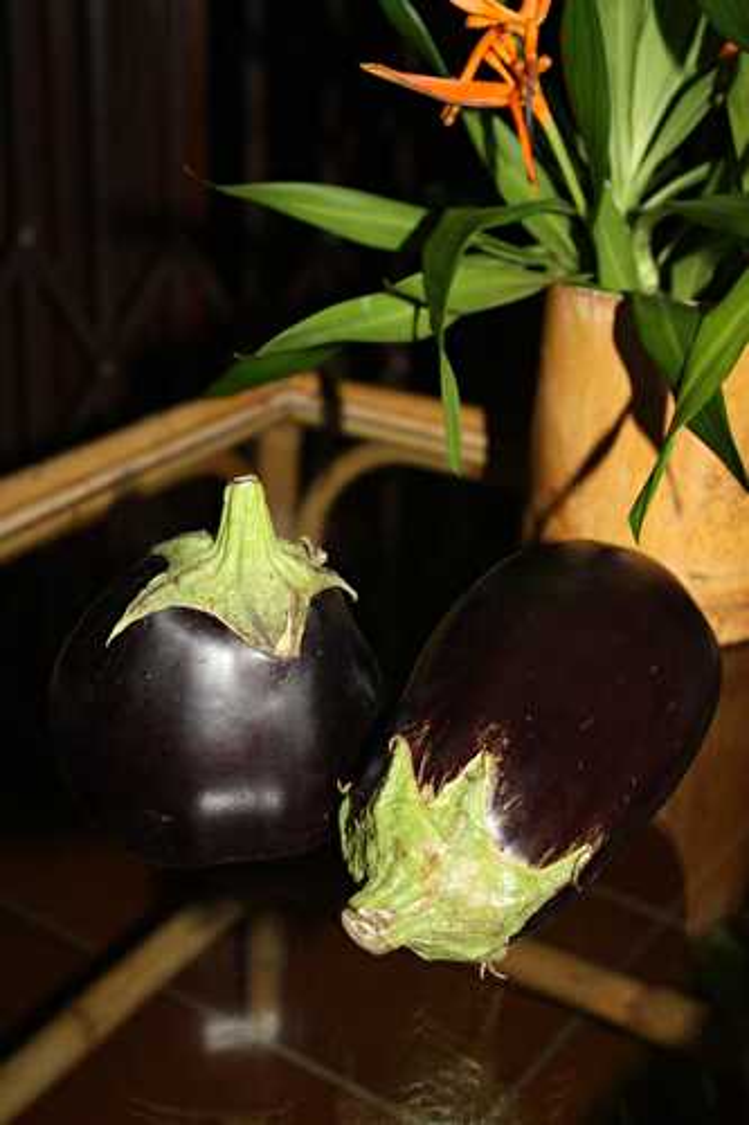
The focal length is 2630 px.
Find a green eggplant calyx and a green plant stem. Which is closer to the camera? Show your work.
Green eggplant calyx: pixel (441, 867), depth ~ 85.6 cm
Green plant stem: pixel (565, 165), depth ~ 107.3 cm
Depths: 85.6 < 107.3
Answer: green eggplant calyx
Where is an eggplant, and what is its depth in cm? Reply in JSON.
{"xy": [525, 748], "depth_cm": 88.6}
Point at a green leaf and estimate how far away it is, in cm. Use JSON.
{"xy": [410, 307], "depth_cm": 107.8}
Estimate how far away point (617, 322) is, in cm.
105.1
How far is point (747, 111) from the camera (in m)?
1.01
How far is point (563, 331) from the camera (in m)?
1.07
